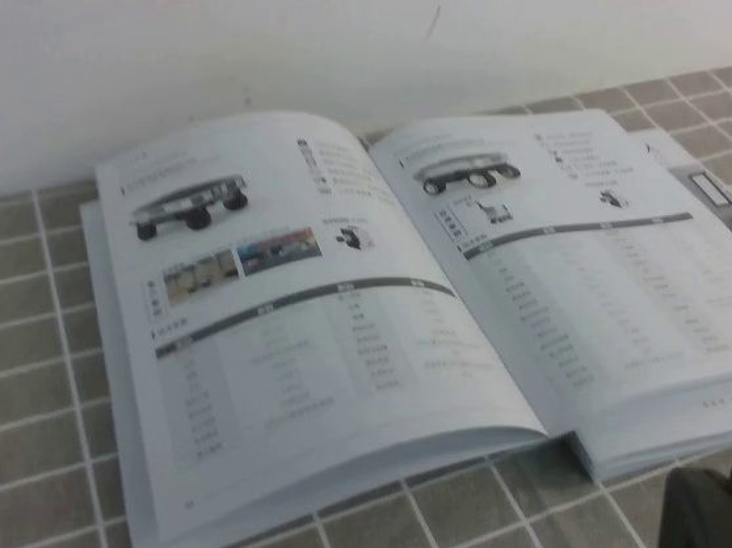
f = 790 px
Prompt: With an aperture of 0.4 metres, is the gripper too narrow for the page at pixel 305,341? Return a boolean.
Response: False

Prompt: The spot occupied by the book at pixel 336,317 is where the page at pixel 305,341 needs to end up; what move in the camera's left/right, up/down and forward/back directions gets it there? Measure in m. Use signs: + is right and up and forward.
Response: [0.016, 0.013, 0.009]

